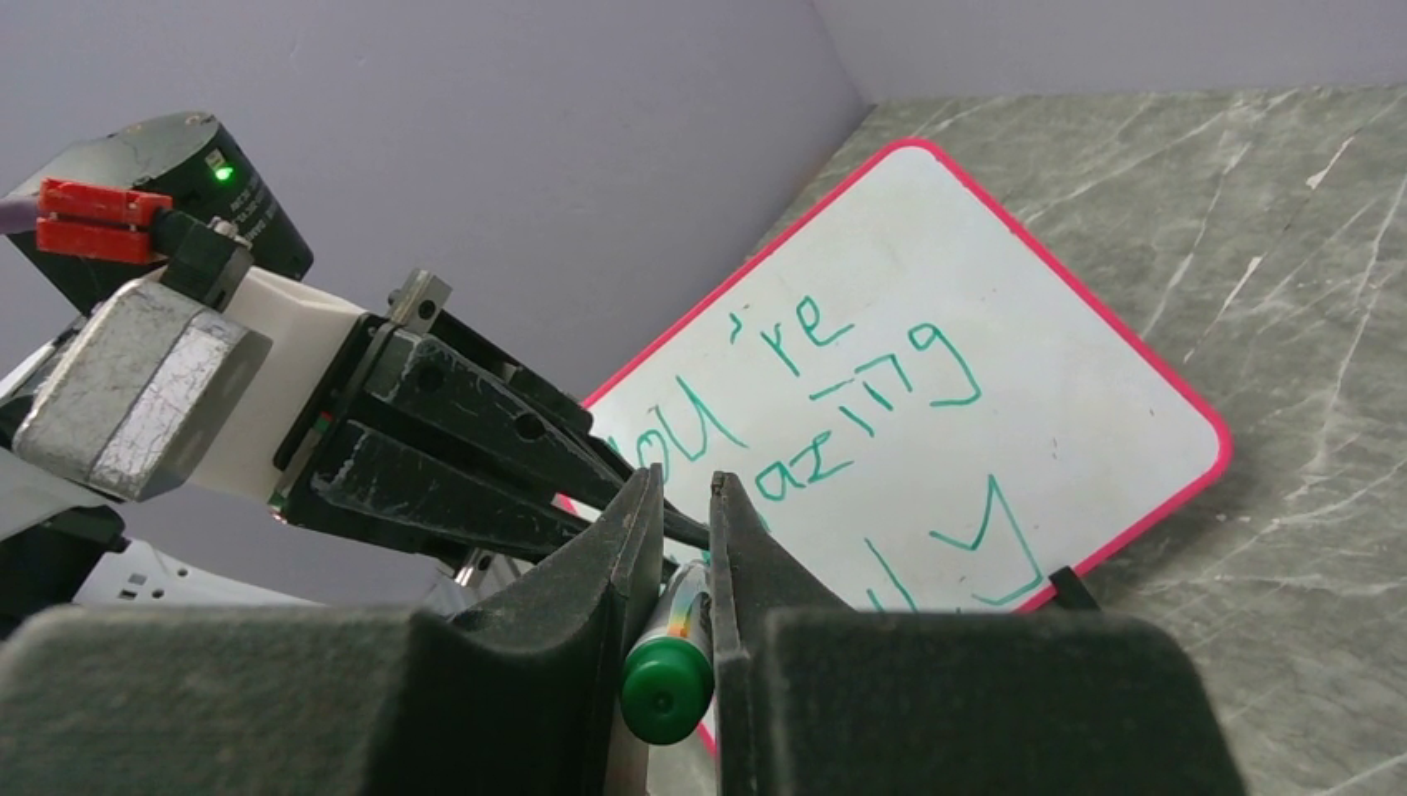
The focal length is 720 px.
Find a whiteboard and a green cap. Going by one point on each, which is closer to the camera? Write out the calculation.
Whiteboard: at (954, 430), depth ~ 43.0 cm
Green cap: at (666, 684), depth ~ 8.3 cm
Comparison: 8.3 < 43.0
Closer to the camera: green cap
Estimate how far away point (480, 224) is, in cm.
73.5
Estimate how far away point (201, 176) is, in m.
0.208
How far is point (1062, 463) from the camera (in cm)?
40.7
